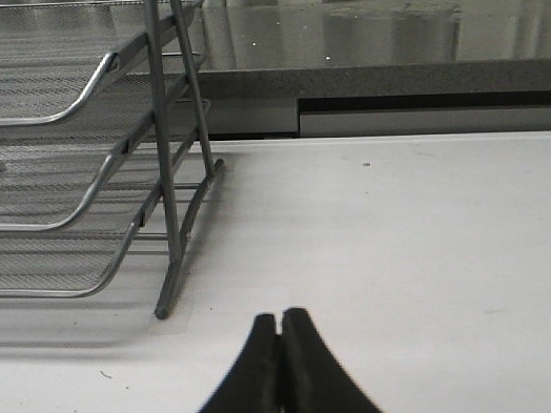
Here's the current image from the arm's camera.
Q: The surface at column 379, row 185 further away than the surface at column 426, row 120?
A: no
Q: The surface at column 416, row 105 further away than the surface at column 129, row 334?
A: yes
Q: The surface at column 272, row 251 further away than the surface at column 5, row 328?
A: yes
